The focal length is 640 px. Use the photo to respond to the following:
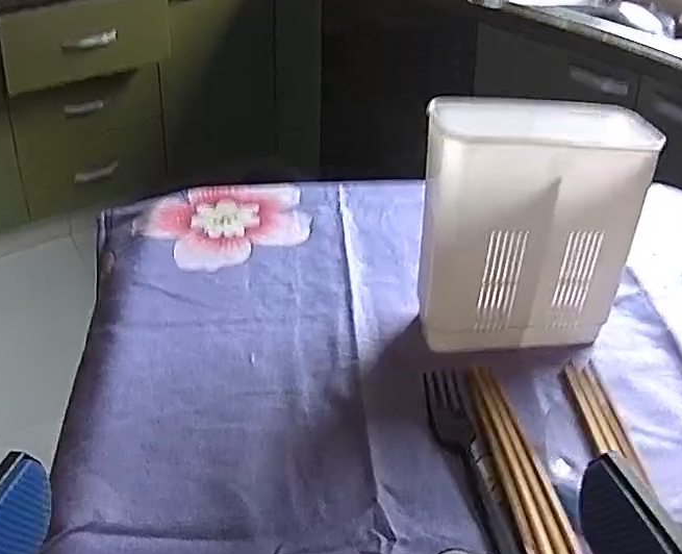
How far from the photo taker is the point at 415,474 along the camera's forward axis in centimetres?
35.2

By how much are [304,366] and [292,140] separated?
178.6 centimetres

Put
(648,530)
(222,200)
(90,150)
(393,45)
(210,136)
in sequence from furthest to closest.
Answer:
(210,136) > (90,150) > (393,45) > (222,200) > (648,530)

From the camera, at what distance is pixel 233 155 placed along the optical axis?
2154 millimetres

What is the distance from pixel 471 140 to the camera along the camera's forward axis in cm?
34.8

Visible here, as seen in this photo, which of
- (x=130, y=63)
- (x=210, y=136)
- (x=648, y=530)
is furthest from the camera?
(x=210, y=136)

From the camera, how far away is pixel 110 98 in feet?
5.882

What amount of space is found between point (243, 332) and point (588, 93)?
91.3 centimetres

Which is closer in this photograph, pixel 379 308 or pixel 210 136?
pixel 379 308

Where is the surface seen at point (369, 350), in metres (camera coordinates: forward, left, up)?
(0.440, -0.019, -0.050)

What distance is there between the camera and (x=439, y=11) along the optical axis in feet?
4.430

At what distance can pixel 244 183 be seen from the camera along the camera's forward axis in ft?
7.335

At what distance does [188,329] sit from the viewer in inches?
17.91

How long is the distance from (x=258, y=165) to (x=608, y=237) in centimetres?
193.2

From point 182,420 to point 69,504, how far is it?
90mm

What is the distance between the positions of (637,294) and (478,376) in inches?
7.51

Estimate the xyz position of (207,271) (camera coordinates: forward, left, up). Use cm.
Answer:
(52.0, 10.9, 0.5)

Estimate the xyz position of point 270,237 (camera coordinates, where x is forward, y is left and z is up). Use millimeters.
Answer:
(565, 63, 35)

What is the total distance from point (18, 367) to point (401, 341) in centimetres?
132.4

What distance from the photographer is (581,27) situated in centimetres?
106.7

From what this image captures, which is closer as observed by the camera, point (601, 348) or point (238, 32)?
point (601, 348)

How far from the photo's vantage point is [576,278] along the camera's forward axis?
412mm

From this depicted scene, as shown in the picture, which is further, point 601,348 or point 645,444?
point 601,348
